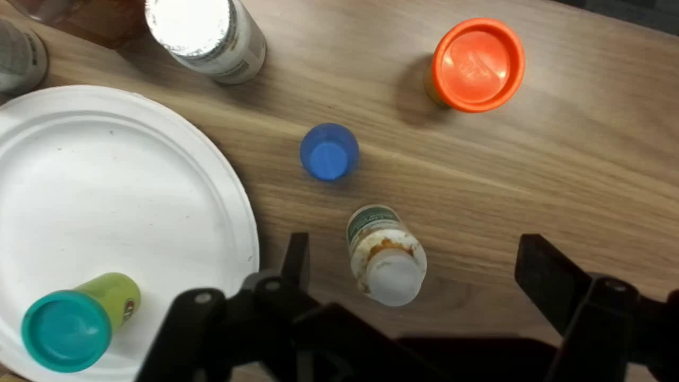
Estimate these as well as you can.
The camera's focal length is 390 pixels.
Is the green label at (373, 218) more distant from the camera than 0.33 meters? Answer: no
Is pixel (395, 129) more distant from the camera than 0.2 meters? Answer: yes
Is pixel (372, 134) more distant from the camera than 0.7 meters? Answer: no
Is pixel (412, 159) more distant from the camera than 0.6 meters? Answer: no
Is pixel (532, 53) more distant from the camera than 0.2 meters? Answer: yes
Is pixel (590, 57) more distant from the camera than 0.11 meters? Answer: yes
